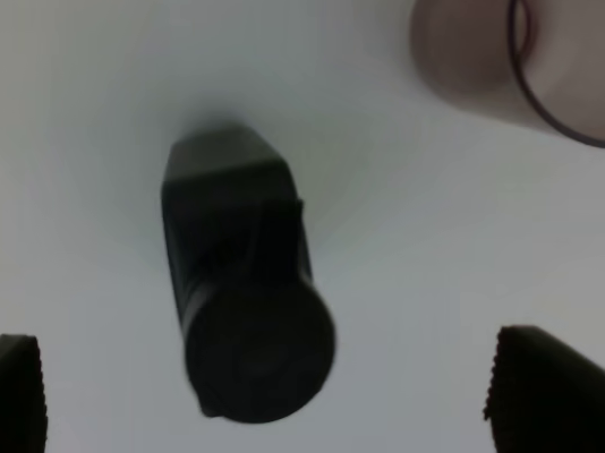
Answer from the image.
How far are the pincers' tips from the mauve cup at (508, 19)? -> Around 9.9 cm.
